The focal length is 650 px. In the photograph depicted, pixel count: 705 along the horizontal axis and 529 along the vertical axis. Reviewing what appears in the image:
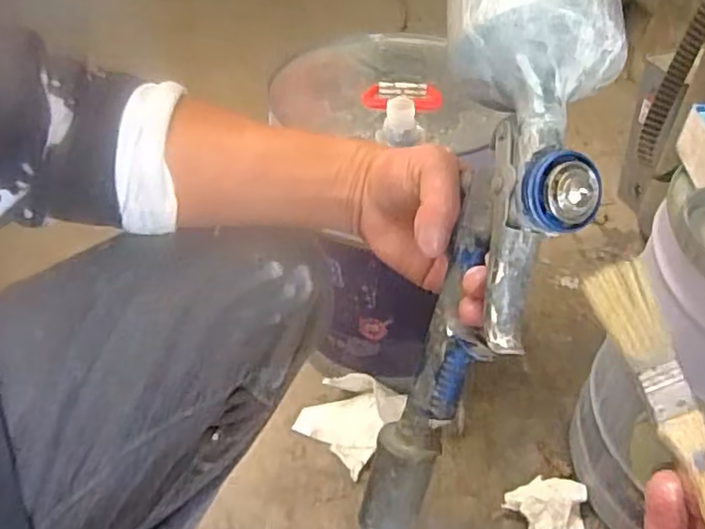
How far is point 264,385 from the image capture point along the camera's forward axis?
41.3cm

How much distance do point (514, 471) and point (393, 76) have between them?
44.2 centimetres

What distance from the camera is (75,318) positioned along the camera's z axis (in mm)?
411

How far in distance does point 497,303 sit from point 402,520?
0.150m

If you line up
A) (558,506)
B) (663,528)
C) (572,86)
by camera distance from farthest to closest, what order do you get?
(558,506) → (572,86) → (663,528)

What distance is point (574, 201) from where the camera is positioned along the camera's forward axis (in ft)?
0.867

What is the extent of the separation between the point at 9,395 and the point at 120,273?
8.3 centimetres

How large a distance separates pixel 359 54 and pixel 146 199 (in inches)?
16.04

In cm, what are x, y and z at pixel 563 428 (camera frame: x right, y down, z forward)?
(24.2, 18.7, 73.4)

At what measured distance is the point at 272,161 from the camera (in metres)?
0.400

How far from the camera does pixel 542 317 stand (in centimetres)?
84.9

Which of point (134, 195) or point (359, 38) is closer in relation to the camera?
point (134, 195)

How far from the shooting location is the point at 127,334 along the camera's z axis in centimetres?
40.1

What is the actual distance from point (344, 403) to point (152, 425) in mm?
399

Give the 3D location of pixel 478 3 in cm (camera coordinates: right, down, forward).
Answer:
(5.8, -12.1, 28.6)

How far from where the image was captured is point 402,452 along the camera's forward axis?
37.3 cm

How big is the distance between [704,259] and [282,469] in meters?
0.490

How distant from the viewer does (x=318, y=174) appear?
39.9cm

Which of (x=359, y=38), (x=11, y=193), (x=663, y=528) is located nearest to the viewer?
(x=663, y=528)

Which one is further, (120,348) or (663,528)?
(120,348)

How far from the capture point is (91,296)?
0.416 meters

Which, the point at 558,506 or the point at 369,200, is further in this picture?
the point at 558,506

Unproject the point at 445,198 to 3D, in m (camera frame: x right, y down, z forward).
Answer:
(0.050, -0.035, 0.339)
